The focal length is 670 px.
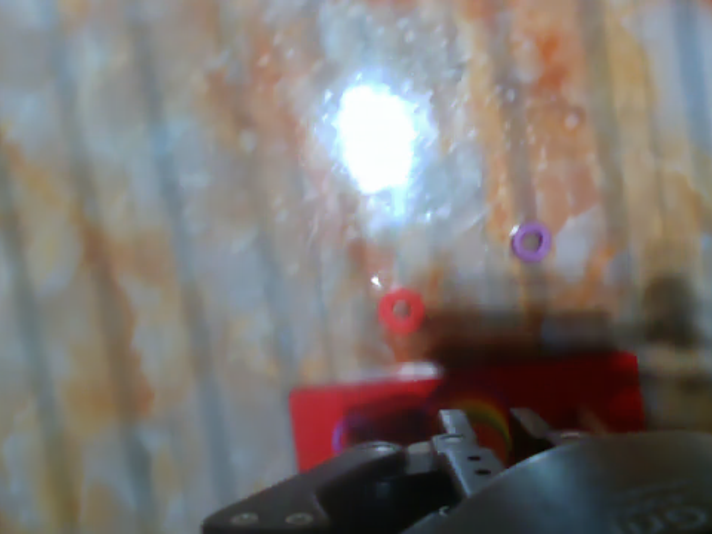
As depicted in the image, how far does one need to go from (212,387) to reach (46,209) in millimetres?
130

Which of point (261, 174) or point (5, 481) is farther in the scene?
point (5, 481)

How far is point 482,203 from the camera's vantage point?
0.345 meters

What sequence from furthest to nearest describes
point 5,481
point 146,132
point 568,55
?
point 5,481, point 146,132, point 568,55

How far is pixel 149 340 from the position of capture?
36.6 cm

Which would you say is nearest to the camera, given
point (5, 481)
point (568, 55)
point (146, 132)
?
point (568, 55)

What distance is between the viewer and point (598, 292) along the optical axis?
0.344 meters

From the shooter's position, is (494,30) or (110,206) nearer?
(494,30)

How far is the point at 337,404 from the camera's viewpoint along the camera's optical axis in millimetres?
356

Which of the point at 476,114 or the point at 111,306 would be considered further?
the point at 111,306

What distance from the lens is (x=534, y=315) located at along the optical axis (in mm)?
348

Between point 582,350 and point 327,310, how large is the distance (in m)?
0.136

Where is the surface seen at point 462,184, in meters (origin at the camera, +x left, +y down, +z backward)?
(-0.055, -0.043, -0.345)

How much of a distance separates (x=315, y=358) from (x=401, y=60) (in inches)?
6.37

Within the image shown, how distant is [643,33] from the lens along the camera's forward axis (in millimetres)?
330

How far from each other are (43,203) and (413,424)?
228mm

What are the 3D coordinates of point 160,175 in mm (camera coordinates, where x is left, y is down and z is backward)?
(103, -48, -358)

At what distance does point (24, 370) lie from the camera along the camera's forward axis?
14.69 inches

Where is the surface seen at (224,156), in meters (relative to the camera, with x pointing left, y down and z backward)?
(0.069, -0.058, -0.354)

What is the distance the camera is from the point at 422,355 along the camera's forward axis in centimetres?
35.5

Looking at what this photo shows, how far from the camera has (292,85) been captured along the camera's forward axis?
0.348 meters

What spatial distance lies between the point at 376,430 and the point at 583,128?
7.45 inches

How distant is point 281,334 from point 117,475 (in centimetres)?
12.1
